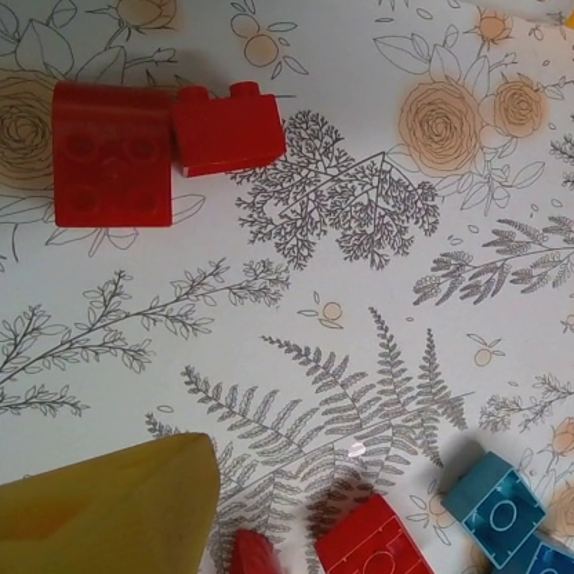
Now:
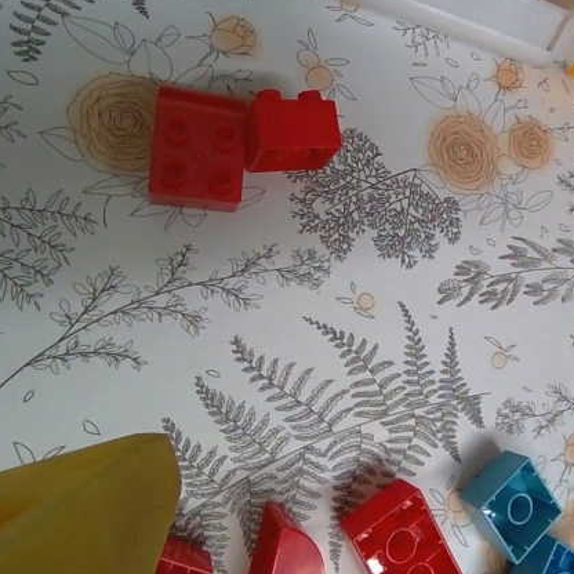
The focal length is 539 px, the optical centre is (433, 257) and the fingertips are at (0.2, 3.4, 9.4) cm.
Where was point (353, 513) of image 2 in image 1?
[330, 531]
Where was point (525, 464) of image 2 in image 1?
[508, 472]
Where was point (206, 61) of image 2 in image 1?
[115, 41]
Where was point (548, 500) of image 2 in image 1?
[533, 503]
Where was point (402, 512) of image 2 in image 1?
[378, 536]
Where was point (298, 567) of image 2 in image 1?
out of view
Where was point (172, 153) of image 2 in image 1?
[78, 178]
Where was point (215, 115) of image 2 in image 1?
[129, 120]
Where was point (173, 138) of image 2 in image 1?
[76, 159]
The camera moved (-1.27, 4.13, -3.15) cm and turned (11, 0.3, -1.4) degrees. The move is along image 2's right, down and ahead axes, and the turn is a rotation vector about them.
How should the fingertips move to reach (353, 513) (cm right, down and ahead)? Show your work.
In image 1: (330, 531)
Lens distortion: small
Corrected for the turn = (330, 531) rotated by (-11, -0.3, 1.4) degrees = (305, 675)
Shift in y = 675 - 513 = 162 px
Pixels from centre = 675 - 257 = 418 px
Depth = (focal length · move down - pixels from centre · move ahead) / shift = (539 · 4.13 - 418 · (-3.15)) / 162 = (2226.07 - (-1316.7)) / 162 = 3542.77 / 162 = 21.9 cm
Right of the camera = (x - centre x) · depth / focal length = (353 - 433) · 21.9 / 539 = -3.3 cm
Down from the camera = (y - centre y) · depth / focal length = (513 - 257) · 21.9 / 539 = 10.4 cm
Offset = (right, down, depth) - fingertips = (-3.3, 10.4, 21.9) - (0.2, 3.4, 9.4) = (-3.5, 7.0, 12.5) cm
Between the fingers? no
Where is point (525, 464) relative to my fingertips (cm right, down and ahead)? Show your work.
In image 1: (508, 472)
Lens distortion: small
Corrected for the turn = (508, 472) rotated by (-11, -0.3, 1.4) degrees = (506, 605)
Shift in y = 605 - 464 = 141 px
Pixels from centre = 605 - 257 = 348 px
Depth = (focal length · move down - pixels from centre · move ahead) / shift = (539 · 4.13 - 348 · (-3.15)) / 141 = (2226.07 - (-1096.2)) / 141 = 3322.27 / 141 = 23.6 cm
Right of the camera = (x - centre x) · depth / focal length = (525 - 433) · 23.6 / 539 = 4.0 cm
Down from the camera = (y - centre y) · depth / focal length = (464 - 257) · 23.6 / 539 = 9.1 cm
Offset = (right, down, depth) - fingertips = (4.0, 9.1, 23.6) - (0.2, 3.4, 9.4) = (3.8, 5.7, 14.2) cm
Between the fingers? no
